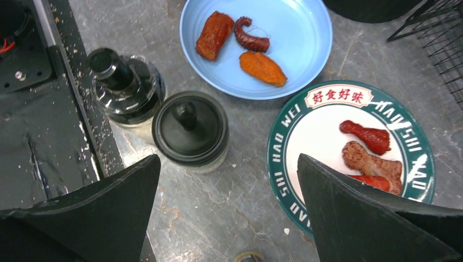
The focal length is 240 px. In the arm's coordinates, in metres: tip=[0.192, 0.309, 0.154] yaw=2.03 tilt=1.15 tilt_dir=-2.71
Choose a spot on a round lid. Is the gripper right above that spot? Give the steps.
Round lid: pixel (190, 122)
Going straight down, the gripper lands at: (224, 176)
Gap right in the picture: about -0.026 m
Gap up in the picture: about 0.026 m
Picture right, in the arm's axes = (cos(yaw), sin(yaw)) = (cos(2.03), sin(2.03)) = (-0.443, 0.896)
Picture up, in the arm's axes = (-sin(yaw), cos(yaw)) = (-0.896, -0.443)
Move = gap right * picture right + gap up * picture up = -0.026 * (-0.443, 0.896) + 0.026 * (-0.896, -0.443) = (-0.012, -0.035) m
Target = tip + move = (0.192, 0.309) + (-0.012, -0.035) = (0.180, 0.274) m
Length of the move = sqrt((-0.012)^2 + (-0.035)^2) = 0.037 m
Lined up (within 0.02 m)? 0.037 >= 0.02, so no
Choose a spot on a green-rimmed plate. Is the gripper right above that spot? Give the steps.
Green-rimmed plate: pixel (334, 102)
Going straight down, the gripper lands at: (224, 176)
Gap right in the picture: about 0.142 m
Gap up in the picture: about 0.093 m
Picture right, in the arm's axes = (cos(yaw), sin(yaw)) = (cos(2.03), sin(2.03)) = (-0.443, 0.896)
Picture up, in the arm's axes = (-sin(yaw), cos(yaw)) = (-0.896, -0.443)
Move = gap right * picture right + gap up * picture up = 0.142 * (-0.443, 0.896) + 0.093 * (-0.896, -0.443) = (-0.146, 0.086) m
Target = tip + move = (0.192, 0.309) + (-0.146, 0.086) = (0.046, 0.395) m
Length of the move = sqrt((-0.146)^2 + 0.086^2) = 0.169 m
Lined up (within 0.02 m)? 0.169 >= 0.02, so no
